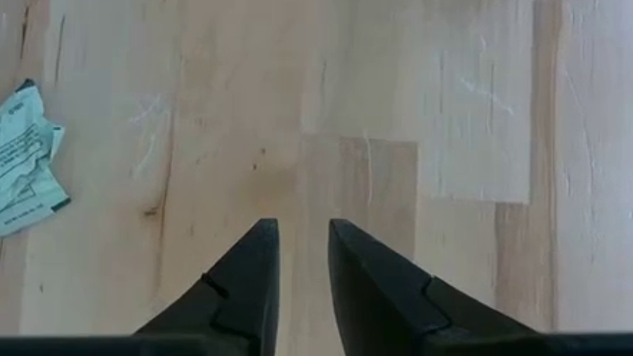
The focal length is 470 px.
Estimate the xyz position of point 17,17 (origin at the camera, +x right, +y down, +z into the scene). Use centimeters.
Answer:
(-10.2, -5.5, 14.9)

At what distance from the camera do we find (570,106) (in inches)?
7.29

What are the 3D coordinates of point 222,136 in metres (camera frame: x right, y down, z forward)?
(-0.033, -0.014, 0.161)

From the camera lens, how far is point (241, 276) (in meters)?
0.076

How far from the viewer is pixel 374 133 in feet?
0.560

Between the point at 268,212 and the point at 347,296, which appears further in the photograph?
the point at 268,212

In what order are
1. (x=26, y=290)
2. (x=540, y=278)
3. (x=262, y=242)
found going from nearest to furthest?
1. (x=262, y=242)
2. (x=26, y=290)
3. (x=540, y=278)

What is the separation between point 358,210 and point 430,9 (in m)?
0.079

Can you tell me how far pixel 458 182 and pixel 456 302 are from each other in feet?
0.365

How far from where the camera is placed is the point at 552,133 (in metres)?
0.183

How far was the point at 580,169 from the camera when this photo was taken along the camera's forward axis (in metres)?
0.185

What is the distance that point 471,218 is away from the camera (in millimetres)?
176

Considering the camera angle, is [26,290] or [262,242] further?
[26,290]

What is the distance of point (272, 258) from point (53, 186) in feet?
0.325

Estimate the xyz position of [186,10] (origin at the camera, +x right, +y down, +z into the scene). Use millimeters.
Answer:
(-46, -59, 160)

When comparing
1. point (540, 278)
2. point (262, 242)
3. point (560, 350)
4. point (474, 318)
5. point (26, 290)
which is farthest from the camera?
point (540, 278)

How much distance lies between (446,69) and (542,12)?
0.149 ft

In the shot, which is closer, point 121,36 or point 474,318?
point 474,318

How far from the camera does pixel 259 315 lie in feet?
0.217

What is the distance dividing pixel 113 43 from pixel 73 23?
15mm

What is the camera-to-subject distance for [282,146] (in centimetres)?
16.4

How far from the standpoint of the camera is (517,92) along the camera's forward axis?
182 mm

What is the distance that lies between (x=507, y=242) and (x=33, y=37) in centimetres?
18.3
